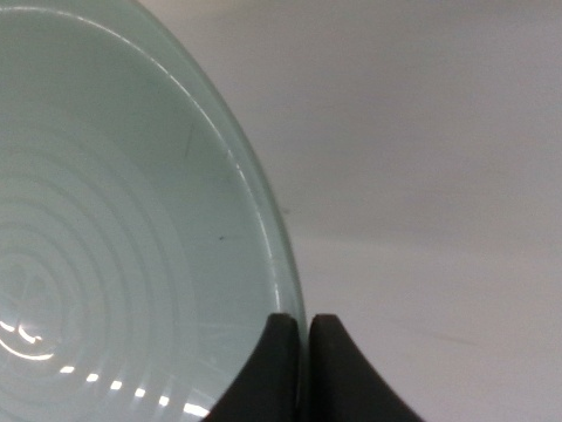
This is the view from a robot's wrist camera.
In this picture, how far from the camera is the green bowl at (x=53, y=235)? Round it. Answer in a sentence.
In this image, the depth of the green bowl at (x=53, y=235) is roughly 15 centimeters.
What distance separates the point at (x=539, y=83) from the camera? Round it. Answer in a sentence.
From where the picture was taken, the point at (x=539, y=83) is about 23 centimeters away.
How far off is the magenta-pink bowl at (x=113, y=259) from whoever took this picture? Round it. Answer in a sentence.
I don't see a magenta-pink bowl.
